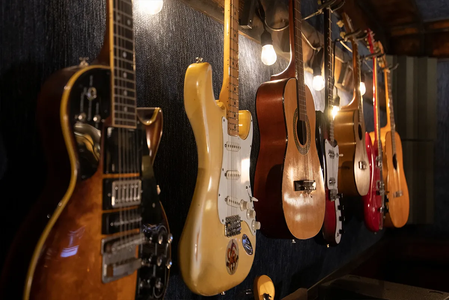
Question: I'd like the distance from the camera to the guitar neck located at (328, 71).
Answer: 6 feet

